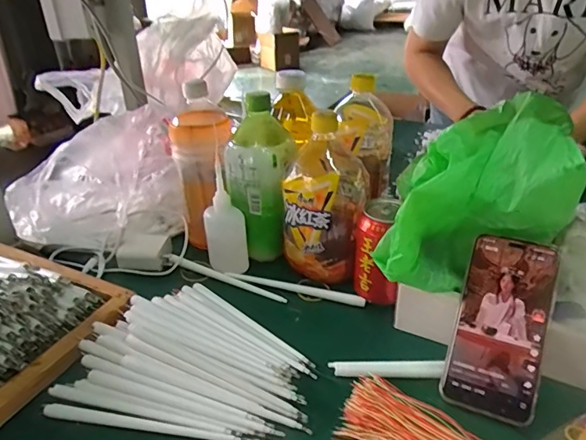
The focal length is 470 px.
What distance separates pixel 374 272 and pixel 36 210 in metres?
0.433

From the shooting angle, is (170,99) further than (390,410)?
Yes

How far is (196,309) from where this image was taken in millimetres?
537

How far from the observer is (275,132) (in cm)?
60.7

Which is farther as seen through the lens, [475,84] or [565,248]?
[475,84]

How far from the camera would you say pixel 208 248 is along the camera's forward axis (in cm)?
62.8

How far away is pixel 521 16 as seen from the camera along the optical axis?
2.881 ft

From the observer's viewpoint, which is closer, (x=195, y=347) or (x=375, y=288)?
(x=195, y=347)

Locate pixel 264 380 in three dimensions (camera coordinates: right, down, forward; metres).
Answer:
(-0.027, 0.154, 0.447)

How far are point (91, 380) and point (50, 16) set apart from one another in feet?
2.213

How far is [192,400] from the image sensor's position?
43.6 cm

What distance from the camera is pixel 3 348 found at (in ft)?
1.517

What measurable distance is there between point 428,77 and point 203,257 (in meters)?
0.703

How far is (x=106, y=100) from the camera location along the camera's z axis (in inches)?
37.09

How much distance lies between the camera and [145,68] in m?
0.901

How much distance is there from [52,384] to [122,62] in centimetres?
56.9

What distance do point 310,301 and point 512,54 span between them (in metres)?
0.705

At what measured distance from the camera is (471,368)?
432 millimetres

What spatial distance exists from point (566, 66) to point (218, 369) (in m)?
0.900

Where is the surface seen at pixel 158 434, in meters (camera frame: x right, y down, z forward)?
(-0.119, 0.189, 0.412)

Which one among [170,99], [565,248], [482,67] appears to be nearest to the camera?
[565,248]

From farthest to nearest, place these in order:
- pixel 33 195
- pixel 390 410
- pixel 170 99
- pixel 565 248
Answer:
pixel 170 99, pixel 33 195, pixel 565 248, pixel 390 410

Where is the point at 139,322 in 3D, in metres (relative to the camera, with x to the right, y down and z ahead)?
(-0.159, 0.107, 0.486)
